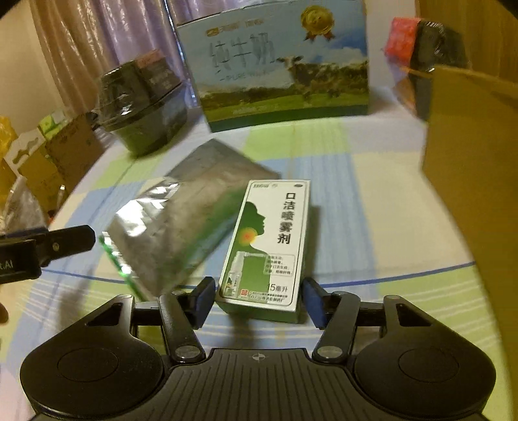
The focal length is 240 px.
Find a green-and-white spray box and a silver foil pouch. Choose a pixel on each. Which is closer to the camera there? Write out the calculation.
Green-and-white spray box: pixel (268, 239), depth ≈ 15.3 cm
Silver foil pouch: pixel (181, 220), depth ≈ 19.6 cm
Compare the depths: 15.3 < 19.6
Closer to the camera: green-and-white spray box
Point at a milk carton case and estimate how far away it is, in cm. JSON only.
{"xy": [275, 61], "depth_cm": 29.4}
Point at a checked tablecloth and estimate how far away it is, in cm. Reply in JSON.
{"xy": [382, 207], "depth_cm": 21.3}
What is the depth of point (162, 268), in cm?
18.6
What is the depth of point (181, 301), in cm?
10.0
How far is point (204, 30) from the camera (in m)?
0.260
